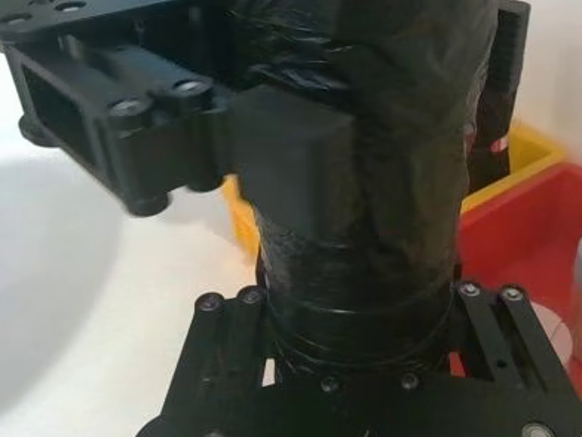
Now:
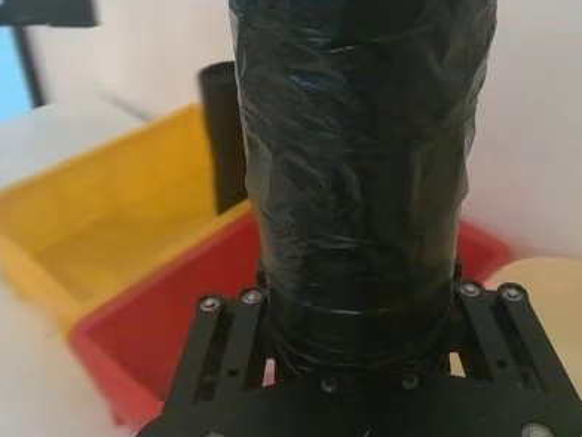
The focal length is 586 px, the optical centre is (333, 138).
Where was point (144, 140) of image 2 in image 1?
hidden
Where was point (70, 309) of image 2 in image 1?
hidden
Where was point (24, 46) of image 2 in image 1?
hidden
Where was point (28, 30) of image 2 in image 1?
hidden
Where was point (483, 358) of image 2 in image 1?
on the gripper
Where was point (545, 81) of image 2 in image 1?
out of view
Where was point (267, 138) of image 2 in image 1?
on the gripper
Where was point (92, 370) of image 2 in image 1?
hidden
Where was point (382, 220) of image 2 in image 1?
on the gripper
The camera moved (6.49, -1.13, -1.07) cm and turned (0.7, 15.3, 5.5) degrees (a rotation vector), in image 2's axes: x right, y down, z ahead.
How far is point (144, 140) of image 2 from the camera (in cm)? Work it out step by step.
Match in image 1: hidden, so can't triangulate
Estimated depth ≈ 55.2 cm
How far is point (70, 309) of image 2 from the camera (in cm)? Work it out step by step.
Match in image 1: hidden, so can't triangulate
Estimated depth ≈ 35.9 cm
